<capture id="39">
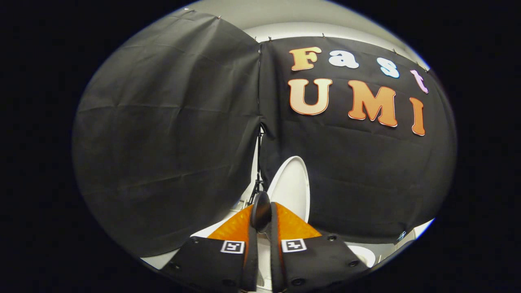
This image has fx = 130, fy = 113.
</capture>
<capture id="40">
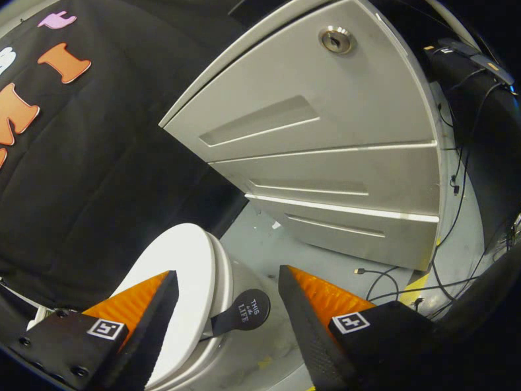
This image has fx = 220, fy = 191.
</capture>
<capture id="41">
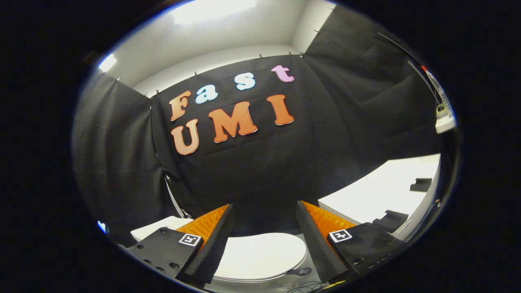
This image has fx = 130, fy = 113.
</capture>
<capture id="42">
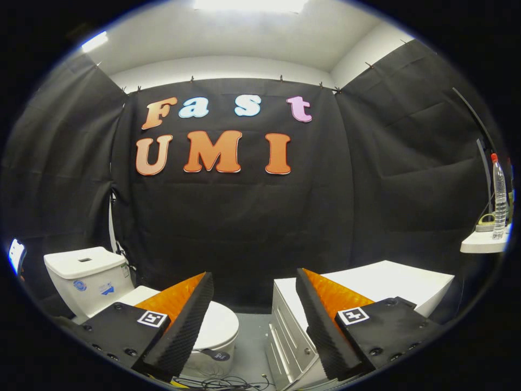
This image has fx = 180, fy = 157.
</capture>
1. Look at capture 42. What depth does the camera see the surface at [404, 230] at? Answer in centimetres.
Depth: 75.2 cm.
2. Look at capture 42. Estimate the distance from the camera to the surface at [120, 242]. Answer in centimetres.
Approximately 110.8 cm.
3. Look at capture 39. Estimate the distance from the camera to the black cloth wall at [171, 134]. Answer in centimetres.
Maybe 52.4 cm.
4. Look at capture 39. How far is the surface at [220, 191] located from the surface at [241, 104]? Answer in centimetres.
72.8 cm or so.
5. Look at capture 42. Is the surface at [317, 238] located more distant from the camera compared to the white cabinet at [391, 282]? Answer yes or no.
Yes
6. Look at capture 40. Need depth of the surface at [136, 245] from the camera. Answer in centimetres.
95.4 cm, roughly.
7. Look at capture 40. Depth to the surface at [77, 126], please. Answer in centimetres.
Roughly 60.9 cm.
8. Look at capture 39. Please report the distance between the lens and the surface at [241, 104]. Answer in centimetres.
It's about 91.9 cm away.
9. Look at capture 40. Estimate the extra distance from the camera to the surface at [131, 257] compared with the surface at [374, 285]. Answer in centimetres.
By about 62.0 cm.
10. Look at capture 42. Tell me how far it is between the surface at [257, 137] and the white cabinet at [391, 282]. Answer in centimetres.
roughly 115.9 cm
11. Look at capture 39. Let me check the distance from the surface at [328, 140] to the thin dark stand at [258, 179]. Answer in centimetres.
Straight line: 74.3 cm.
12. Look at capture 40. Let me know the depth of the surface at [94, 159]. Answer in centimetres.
Looks like 70.6 cm.
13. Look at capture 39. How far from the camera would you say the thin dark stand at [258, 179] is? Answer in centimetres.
About 124.0 cm from the camera.
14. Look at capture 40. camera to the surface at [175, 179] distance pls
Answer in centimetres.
The surface at [175, 179] sits about 97.6 cm away.
